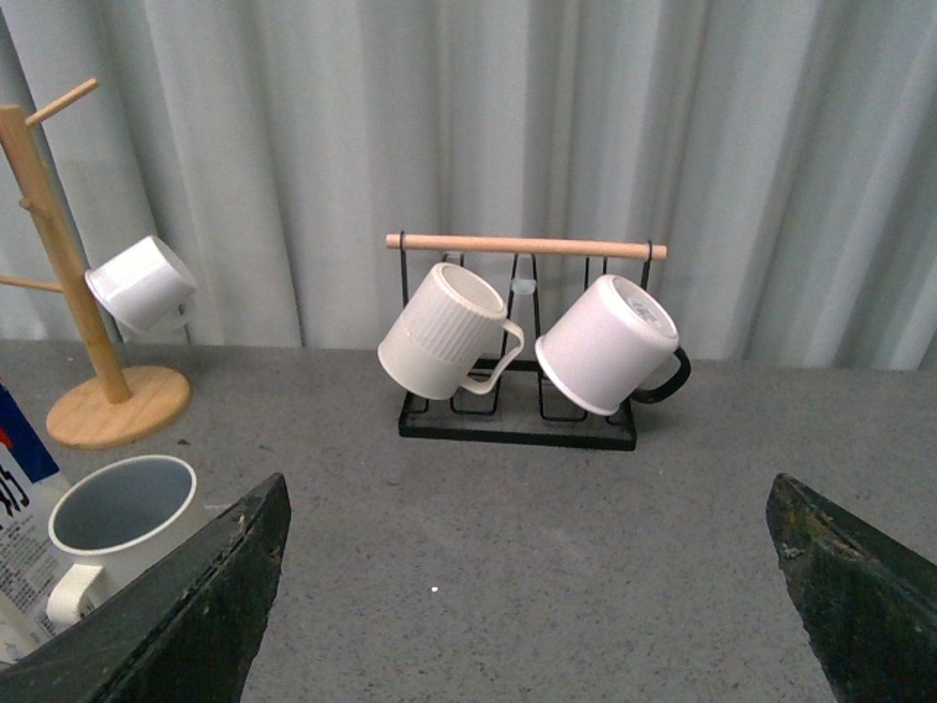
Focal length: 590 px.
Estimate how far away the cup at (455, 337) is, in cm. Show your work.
Actual span ≈ 11.5 cm
Endpoints: (417, 394), (491, 287)
Apparent span = sqrt((491 - 417)^2 + (394 - 287)^2) = 130 px
Depth = focal length * actual span / apparent span = 590 * 11.5 / 130 = 52.2 cm
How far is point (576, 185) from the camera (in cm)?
63.5
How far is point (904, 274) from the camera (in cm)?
63.4
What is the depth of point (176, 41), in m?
0.52
